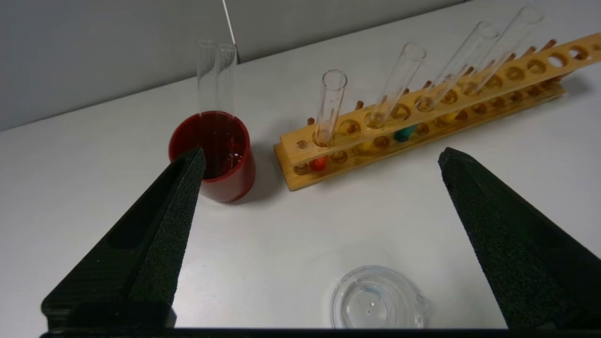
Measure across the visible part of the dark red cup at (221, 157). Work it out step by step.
True size ~ 10.8 cm
Endpoints: (186, 119), (249, 189)
Size in the image = sqrt((249 - 186)**2 + (189 - 119)**2) = 94 px
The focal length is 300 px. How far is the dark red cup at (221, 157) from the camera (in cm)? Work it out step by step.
Distance from the camera = focal length * true size / size in the image = 300 * 10.8 / 94 = 34.5 cm
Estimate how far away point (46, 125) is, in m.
0.424
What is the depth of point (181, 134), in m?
0.316
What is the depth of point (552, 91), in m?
0.425
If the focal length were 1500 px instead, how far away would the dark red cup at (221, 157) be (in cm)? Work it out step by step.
Distance from the camera = focal length * true size / size in the image = 1500 * 10.8 / 94 = 172.3 cm
